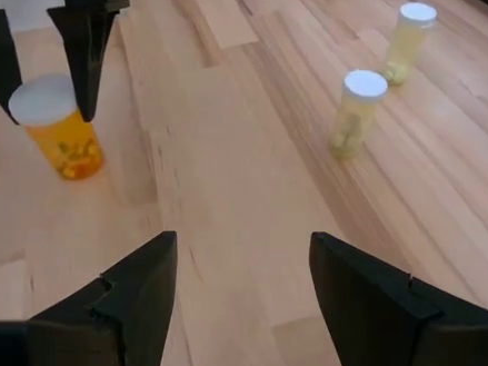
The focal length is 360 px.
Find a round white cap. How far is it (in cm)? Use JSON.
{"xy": [42, 101], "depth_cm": 22.6}
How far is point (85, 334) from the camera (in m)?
0.046
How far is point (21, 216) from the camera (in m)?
0.254
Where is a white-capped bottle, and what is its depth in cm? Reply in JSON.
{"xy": [418, 13], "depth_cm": 27.1}
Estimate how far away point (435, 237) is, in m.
0.227
